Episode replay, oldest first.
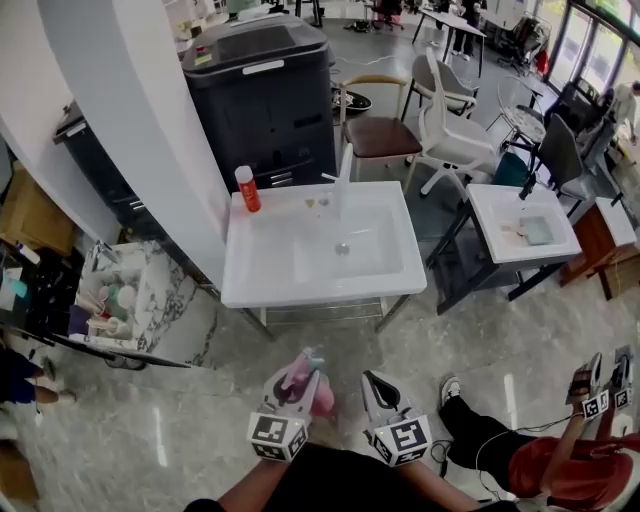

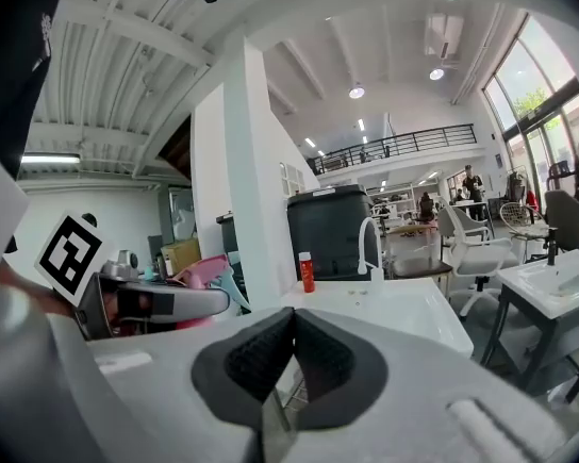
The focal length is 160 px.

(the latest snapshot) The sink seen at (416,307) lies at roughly 0.49 m from the camera.
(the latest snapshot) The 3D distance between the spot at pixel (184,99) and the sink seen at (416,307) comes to 2.46 m.
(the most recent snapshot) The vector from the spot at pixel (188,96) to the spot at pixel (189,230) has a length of 1.72 m.
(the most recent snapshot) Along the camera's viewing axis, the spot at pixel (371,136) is 5.18 m out.
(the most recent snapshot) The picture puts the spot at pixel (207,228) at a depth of 1.50 m.
